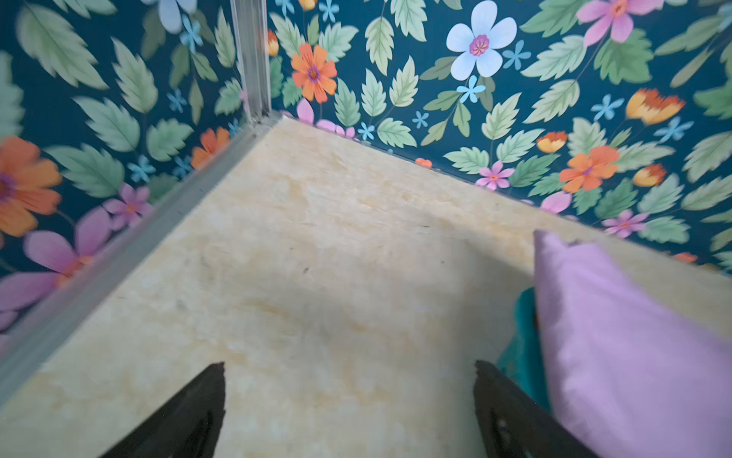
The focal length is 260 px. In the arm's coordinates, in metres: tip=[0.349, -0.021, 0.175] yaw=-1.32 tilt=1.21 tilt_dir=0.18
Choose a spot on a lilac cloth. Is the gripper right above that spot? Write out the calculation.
Lilac cloth: pixel (639, 371)
Spot straight below the gripper: (322, 428)
Offset right in the image ≈ 0.179 m
Offset up in the image ≈ 0.017 m
Image right, in the arm's axes = (cos(yaw), sin(yaw)) = (cos(-1.32), sin(-1.32)) = (0.248, -0.969)
Image up, in the arm's axes = (-sin(yaw), cos(yaw)) = (0.969, 0.248)
Move = offset right · image right + offset up · image up = 0.179 · (0.248, -0.969) + 0.017 · (0.969, 0.248) = (0.061, -0.169) m
Target = tip + move = (0.349, -0.021) + (0.061, -0.169) = (0.410, -0.190) m
Length of the move = √(0.061² + (-0.169)²) = 0.180 m
Lined up (within 0.02 m)? 0.180 ≥ 0.02, so no
